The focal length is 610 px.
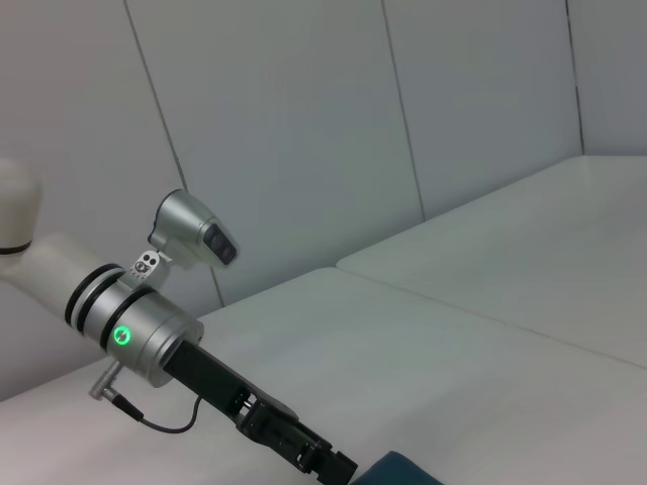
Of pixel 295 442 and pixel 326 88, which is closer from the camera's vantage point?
pixel 295 442

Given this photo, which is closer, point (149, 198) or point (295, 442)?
point (295, 442)

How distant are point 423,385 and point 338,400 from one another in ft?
0.273

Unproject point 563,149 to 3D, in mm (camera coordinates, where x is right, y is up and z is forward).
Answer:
(455, 188, 1201)

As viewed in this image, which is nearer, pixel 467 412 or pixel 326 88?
pixel 467 412

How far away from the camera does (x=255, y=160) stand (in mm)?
940

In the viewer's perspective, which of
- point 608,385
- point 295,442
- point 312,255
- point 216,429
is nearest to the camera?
point 295,442

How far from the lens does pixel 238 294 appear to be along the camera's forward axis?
3.200ft

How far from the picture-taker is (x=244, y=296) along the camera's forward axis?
97.9cm

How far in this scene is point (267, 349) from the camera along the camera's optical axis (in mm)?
746

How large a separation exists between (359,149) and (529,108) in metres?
0.359

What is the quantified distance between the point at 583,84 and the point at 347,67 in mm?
482

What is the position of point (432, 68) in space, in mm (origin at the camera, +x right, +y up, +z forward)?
(173, 298, 1036)

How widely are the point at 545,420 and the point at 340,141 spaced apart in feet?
2.019

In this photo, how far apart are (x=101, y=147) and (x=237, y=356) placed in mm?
347

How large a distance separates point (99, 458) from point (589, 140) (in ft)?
3.328

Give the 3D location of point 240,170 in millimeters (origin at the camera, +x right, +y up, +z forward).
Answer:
(-136, 115, 933)

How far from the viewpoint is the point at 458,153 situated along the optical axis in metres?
1.099

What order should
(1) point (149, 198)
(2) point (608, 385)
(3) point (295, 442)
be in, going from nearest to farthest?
(3) point (295, 442) < (2) point (608, 385) < (1) point (149, 198)

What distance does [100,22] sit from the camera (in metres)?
0.805

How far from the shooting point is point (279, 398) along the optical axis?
626 mm

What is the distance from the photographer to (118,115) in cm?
84.2

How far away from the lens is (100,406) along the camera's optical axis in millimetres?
716
